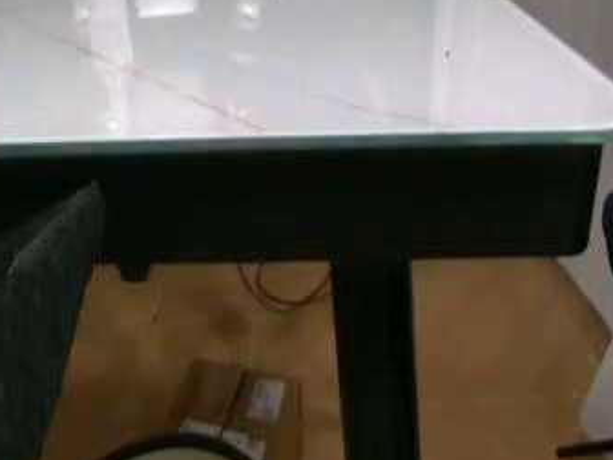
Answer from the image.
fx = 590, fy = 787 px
Depth to the spot at (234, 278), please. Answer in m. Number only.
1.677
depth of the spot at (398, 402)
Answer in m. Number only.
0.337
Not the pixel distance, the real one: how far is the spot at (540, 137) from the spot at (311, 276), in m? Number only.
1.464
